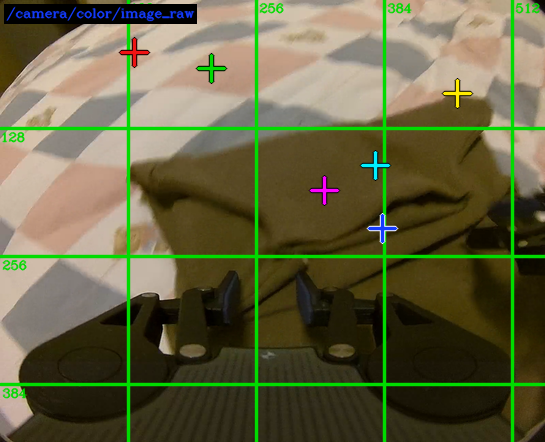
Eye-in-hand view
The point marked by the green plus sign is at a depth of 297 mm.
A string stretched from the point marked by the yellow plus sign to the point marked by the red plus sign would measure 562 mm.
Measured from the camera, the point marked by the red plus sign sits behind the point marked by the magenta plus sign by 178 mm.
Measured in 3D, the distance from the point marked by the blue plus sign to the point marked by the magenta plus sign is 51 mm.
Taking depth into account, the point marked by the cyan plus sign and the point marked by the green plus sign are 252 mm apart.
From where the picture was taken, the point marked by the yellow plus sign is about 266 mm away.
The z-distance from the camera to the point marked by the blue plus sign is 164 mm.
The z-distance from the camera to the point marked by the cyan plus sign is 192 mm.
